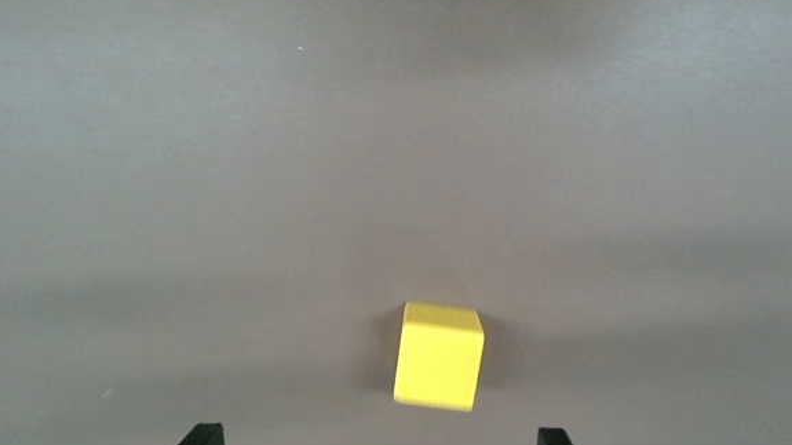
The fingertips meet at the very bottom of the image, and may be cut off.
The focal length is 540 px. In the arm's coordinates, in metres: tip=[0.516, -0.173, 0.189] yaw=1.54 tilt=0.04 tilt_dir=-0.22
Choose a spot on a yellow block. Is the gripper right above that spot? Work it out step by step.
Yellow block: pixel (442, 338)
Going straight down, the gripper lands at: (403, 291)
Offset right in the image: about 0.025 m
Offset up in the image: about -0.017 m
Image right, in the arm's axes = (cos(yaw), sin(yaw)) = (cos(1.54), sin(1.54)) = (0.031, 1.000)
Image up, in the arm's axes = (-sin(yaw), cos(yaw)) = (-1.000, 0.031)
Move = offset right * image right + offset up * image up = 0.025 * (0.031, 1.000) + (-0.017) * (-1.000, 0.031) = (0.018, 0.024) m
New position = tip + move = (0.516, -0.173) + (0.018, 0.024) = (0.534, -0.149) m
Distance to move = sqrt(0.018^2 + 0.024^2) = 0.030 m
Lined up (within 0.02 m)? 0.030 >= 0.02, so no
